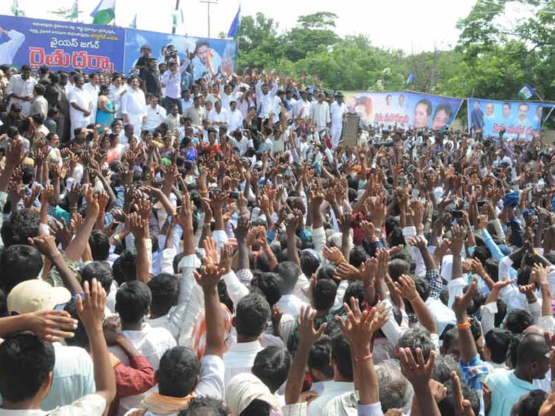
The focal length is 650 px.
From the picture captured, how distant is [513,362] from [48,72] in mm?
10255

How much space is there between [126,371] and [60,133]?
30.6 feet

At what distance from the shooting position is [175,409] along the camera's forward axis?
8.09ft

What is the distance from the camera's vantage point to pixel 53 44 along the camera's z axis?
14.6m

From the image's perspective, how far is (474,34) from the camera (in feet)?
101

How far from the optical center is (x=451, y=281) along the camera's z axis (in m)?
4.43

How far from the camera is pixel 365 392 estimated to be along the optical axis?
7.54ft

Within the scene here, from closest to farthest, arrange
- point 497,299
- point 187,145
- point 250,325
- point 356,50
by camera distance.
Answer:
point 250,325
point 497,299
point 187,145
point 356,50

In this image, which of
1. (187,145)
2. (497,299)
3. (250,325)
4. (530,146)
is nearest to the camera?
(250,325)

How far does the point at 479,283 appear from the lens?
5.41m

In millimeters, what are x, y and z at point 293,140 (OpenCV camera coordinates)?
(340, -1411, 13469)

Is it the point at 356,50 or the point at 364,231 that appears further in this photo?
the point at 356,50

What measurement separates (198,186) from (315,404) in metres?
5.19

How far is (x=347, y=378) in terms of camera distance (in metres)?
2.64

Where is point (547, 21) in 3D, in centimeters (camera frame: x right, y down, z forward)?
(1102, -764, 2641)

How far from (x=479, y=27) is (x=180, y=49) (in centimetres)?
1880

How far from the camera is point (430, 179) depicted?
7926 millimetres

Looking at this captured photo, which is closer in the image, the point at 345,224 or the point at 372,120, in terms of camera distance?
the point at 345,224

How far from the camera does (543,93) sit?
2964 cm

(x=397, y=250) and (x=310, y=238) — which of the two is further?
(x=310, y=238)

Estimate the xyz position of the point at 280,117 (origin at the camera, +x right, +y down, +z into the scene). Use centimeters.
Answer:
(7, -212, 1513)

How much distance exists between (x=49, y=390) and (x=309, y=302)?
6.93 ft

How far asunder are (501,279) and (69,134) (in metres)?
8.76
